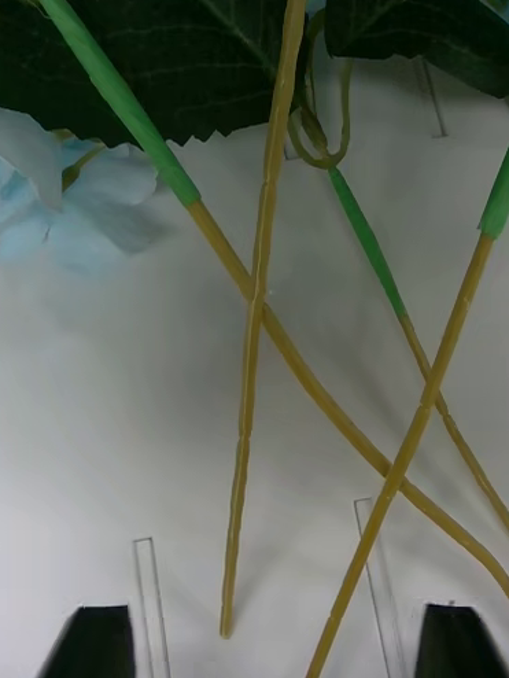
Prompt: Identify the one closer to the camera: the spot at <243, 472> or the spot at <487, 148>.
Response: the spot at <243, 472>

Prompt: How far does the camera sit from the spot at <494, 582>? A rough figure will do. Say it as you would aloud.
Response: five inches

Prompt: What is the distance between the camera and the spot at <497, 404>? A rough figure will do. Say it as you would aloud.
Response: six inches

Prompt: Find the distance between the spot at <331, 479> and the camera. A rough figure will do. Say it as you would aloud.
Response: six inches

